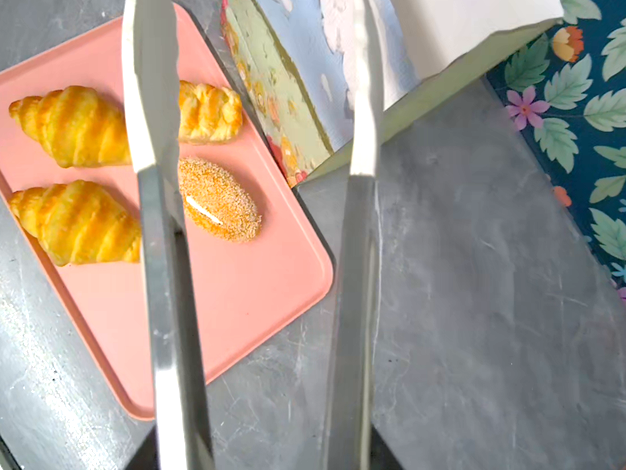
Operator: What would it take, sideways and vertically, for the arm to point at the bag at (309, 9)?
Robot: right by 3.8 centimetres, then up by 9.0 centimetres
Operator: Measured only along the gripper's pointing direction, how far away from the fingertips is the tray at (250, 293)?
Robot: 29.6 centimetres
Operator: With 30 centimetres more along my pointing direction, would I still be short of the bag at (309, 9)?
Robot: nope
